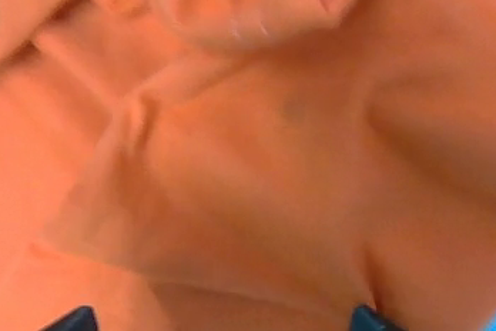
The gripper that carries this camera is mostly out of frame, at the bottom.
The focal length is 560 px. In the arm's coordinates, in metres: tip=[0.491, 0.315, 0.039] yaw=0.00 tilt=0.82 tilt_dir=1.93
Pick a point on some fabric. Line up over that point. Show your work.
Fabric: pixel (224, 121)
Spot straight below the gripper: (239, 307)
Gap right in the image ~ -0.002 m
Gap up in the image ~ 0.051 m
Image right, in the arm's axes = (cos(yaw), sin(yaw)) = (cos(0.00), sin(0.00)) = (1.000, 0.000)
Image up, in the arm's axes = (-sin(yaw), cos(yaw)) = (0.000, 1.000)
Move = gap right * image right + gap up * image up = -0.002 * (1.000, 0.000) + 0.051 * (0.000, 1.000) = (-0.002, 0.051) m
Target = tip + move = (0.491, 0.315) + (-0.002, 0.051) = (0.489, 0.366) m
Length of the move = sqrt((-0.002)**2 + 0.051**2) = 0.051 m
Lined up before moving (within 0.02 m)? 0.051 >= 0.02, so no
